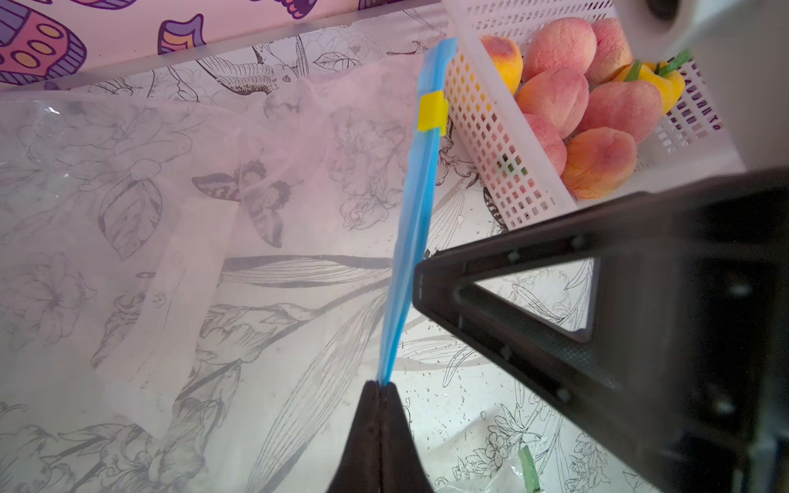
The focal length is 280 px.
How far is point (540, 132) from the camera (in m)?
0.248
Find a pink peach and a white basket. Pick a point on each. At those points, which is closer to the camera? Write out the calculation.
Pink peach: pixel (554, 96), depth ≈ 27.6 cm
White basket: pixel (688, 151), depth ≈ 35.9 cm
Compare the depths: 27.6 < 35.9
Closer: pink peach
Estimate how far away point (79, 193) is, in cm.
22.3
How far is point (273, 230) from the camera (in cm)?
24.9
